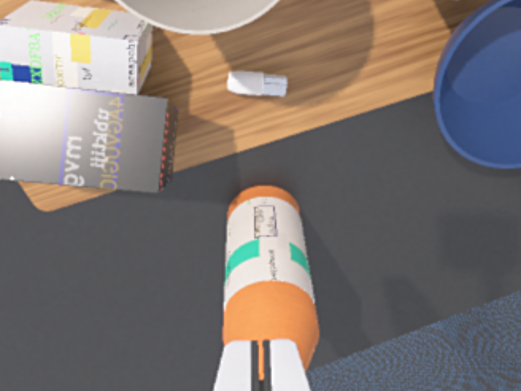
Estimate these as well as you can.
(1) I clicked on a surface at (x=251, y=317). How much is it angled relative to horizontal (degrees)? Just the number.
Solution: 66
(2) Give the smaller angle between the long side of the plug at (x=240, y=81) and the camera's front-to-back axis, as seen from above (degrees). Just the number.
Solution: 81
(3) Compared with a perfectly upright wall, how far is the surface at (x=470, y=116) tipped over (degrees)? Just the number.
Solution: 29
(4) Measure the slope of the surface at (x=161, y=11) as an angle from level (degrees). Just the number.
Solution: 88
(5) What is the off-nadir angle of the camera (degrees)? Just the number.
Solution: 34
